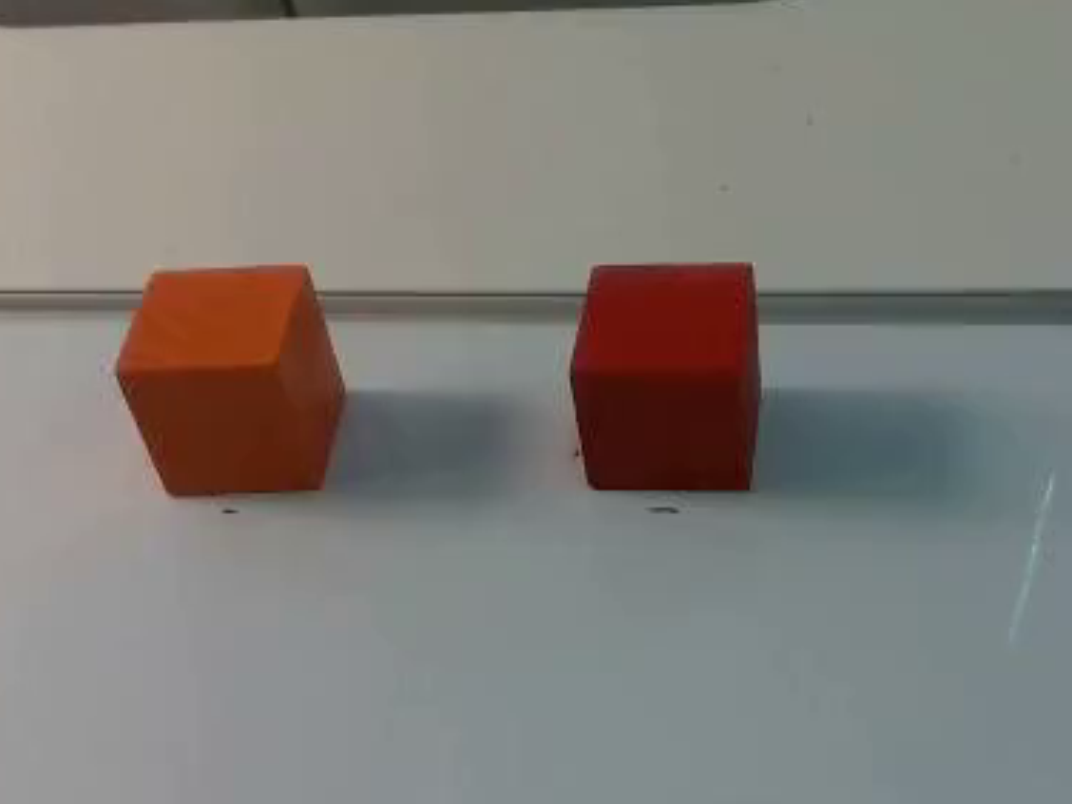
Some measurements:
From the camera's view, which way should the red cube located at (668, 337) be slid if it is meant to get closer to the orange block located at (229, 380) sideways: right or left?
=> left
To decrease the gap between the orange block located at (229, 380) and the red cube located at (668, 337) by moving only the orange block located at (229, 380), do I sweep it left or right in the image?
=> right
